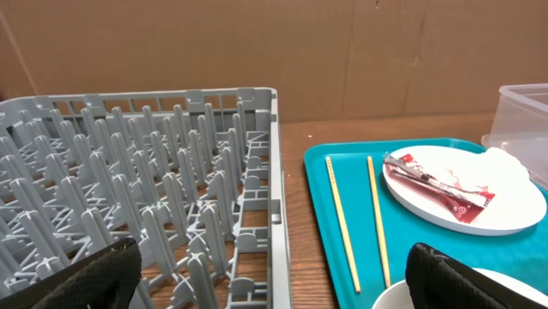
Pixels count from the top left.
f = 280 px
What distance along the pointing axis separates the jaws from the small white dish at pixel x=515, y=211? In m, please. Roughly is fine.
0.20
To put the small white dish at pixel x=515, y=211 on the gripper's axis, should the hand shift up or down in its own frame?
down
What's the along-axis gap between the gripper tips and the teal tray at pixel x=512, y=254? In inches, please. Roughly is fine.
6
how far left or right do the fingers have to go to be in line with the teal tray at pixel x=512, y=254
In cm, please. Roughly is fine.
right: 25
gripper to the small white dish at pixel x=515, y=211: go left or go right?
right
